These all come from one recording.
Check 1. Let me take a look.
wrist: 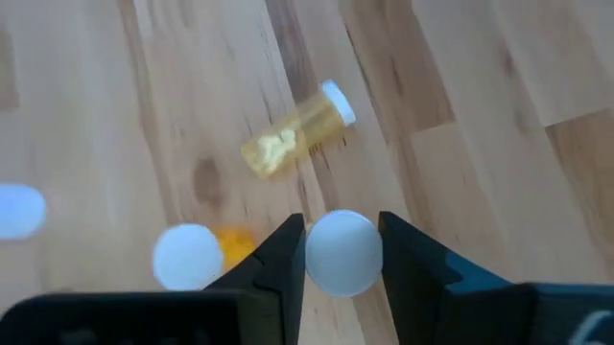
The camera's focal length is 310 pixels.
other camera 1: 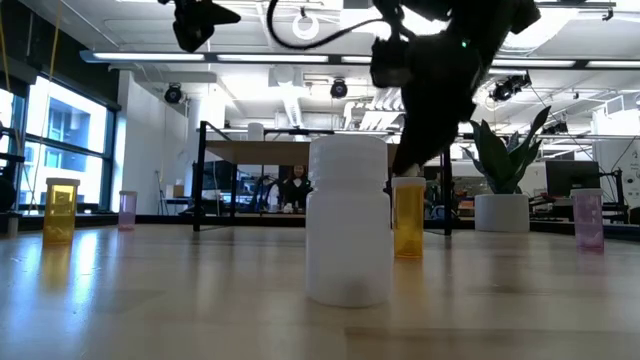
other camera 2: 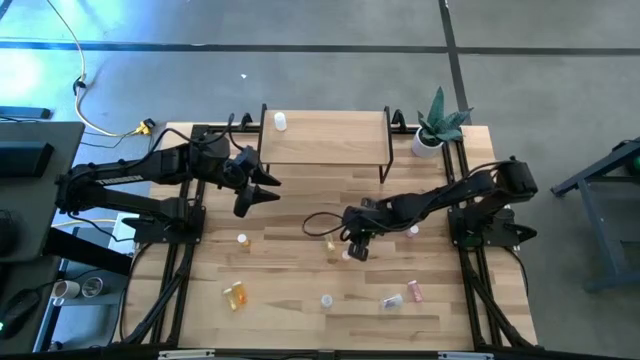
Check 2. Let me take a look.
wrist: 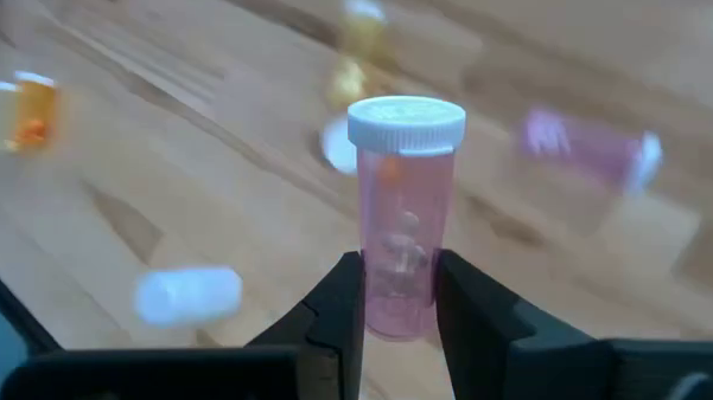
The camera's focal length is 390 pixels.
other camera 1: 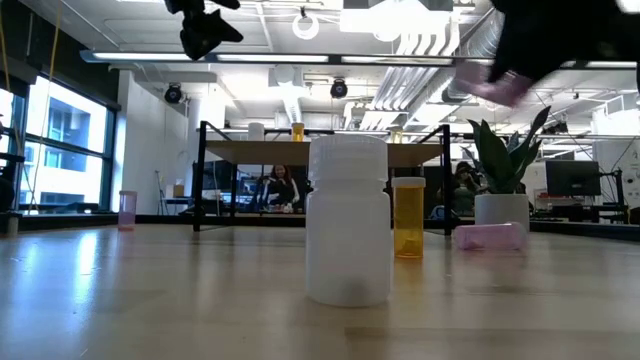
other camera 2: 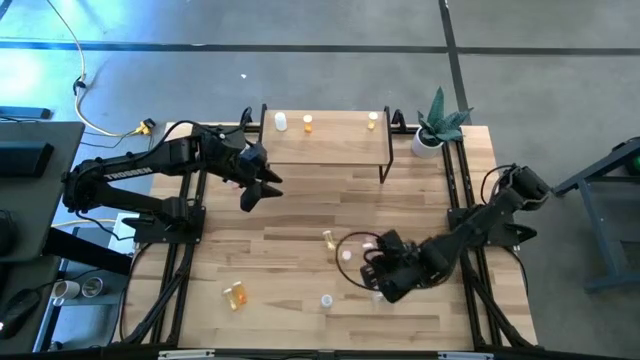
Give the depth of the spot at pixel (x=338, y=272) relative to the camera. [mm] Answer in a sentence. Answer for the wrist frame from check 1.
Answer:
The spot at pixel (x=338, y=272) has a depth from the camera of 94 millimeters.
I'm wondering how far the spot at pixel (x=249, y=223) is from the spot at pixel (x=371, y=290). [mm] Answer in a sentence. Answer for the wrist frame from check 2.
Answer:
The Euclidean distance from the spot at pixel (x=371, y=290) to the spot at pixel (x=249, y=223) measures 190 millimeters.
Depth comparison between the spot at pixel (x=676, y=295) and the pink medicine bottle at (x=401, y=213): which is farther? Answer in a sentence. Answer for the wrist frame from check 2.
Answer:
Between the pink medicine bottle at (x=401, y=213) and the spot at pixel (x=676, y=295), the one that lies farther from the camera is the spot at pixel (x=676, y=295).
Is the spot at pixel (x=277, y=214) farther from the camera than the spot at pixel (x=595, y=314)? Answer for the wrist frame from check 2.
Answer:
yes
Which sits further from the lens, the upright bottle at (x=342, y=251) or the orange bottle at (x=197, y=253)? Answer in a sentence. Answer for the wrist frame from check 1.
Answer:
Depth comparison of the orange bottle at (x=197, y=253) and the upright bottle at (x=342, y=251): the farther is the orange bottle.
